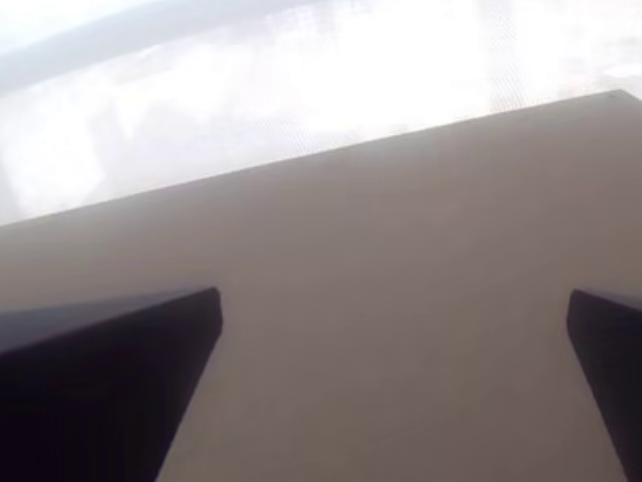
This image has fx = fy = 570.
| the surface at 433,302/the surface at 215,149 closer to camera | the surface at 433,302 |
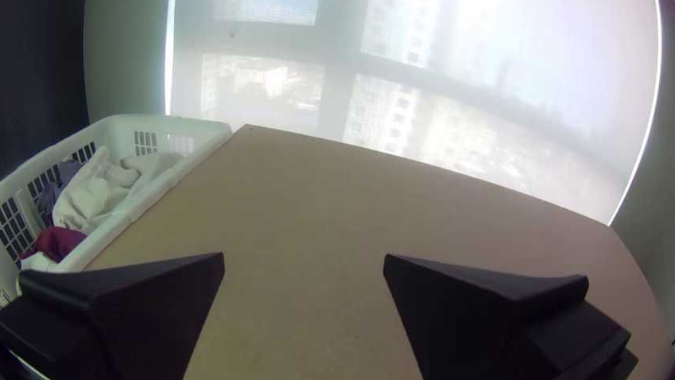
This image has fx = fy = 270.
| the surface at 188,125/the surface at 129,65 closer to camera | the surface at 188,125 |
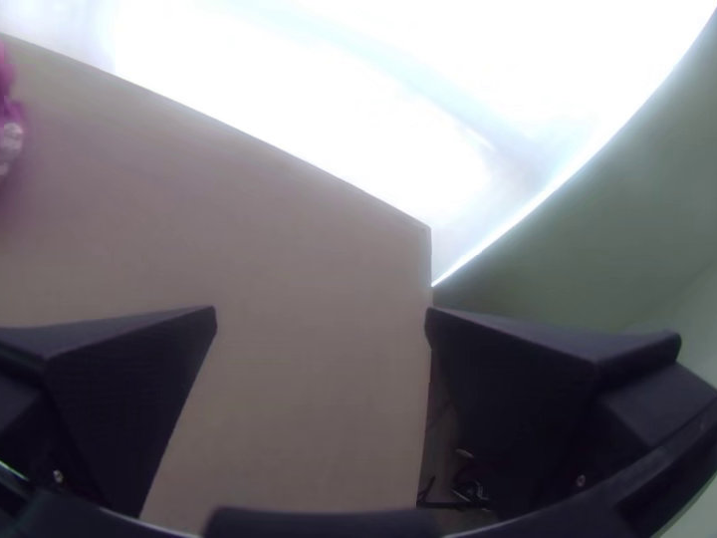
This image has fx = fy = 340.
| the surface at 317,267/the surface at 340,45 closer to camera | the surface at 317,267 |
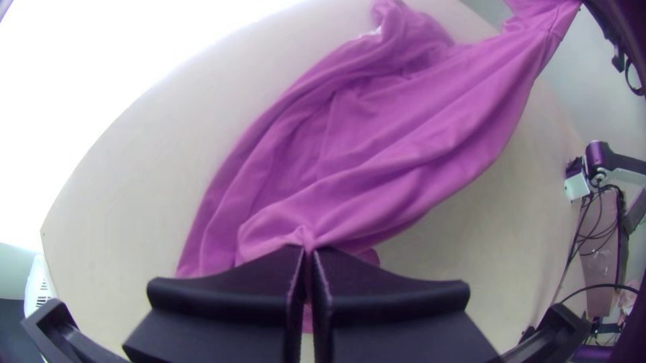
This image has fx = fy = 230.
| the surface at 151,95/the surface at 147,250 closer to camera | the surface at 147,250 |
